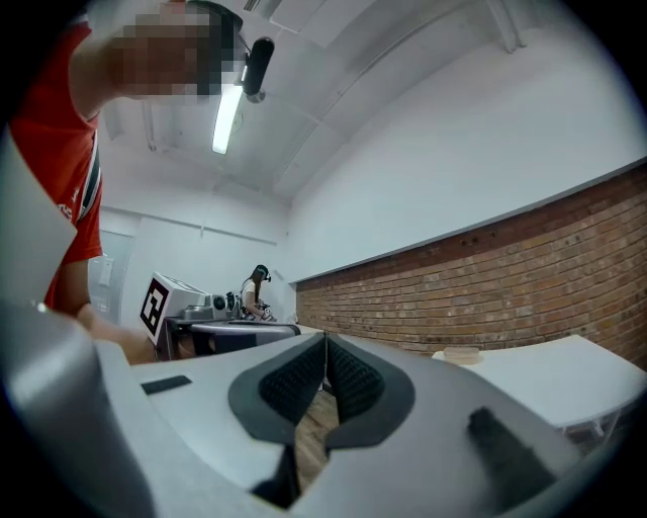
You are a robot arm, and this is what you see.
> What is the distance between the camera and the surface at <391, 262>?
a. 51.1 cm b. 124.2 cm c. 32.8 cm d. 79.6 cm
b. 124.2 cm
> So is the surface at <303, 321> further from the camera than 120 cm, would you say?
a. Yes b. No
a. Yes
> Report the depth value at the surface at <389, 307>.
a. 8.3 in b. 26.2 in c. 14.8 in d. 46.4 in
d. 46.4 in
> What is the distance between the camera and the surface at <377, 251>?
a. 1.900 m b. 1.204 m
b. 1.204 m
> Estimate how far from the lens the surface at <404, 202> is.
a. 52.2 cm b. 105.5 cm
b. 105.5 cm
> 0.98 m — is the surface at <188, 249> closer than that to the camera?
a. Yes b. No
b. No
